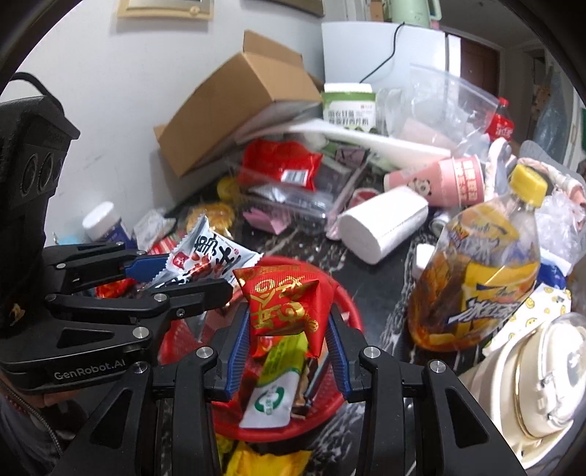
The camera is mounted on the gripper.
Prompt: What's the camera depth reading for the surface at (306, 422)? Report lengths in centimeters.
Response: about 12.3 cm

Prompt: Find the distance between the surface at (303, 240) and the surface at (400, 144). Report lengths in centimeters.
Response: about 20.4 cm

Prompt: Can you measure the surface at (215, 319) to the surface at (273, 95)? Report lengths in centimeters.
Response: about 26.2 cm

Prompt: Depth ordering question: the surface at (273, 95) in front of the surface at (303, 240) relative to the camera? Write 1 for yes and 0 for no.
Response: 1

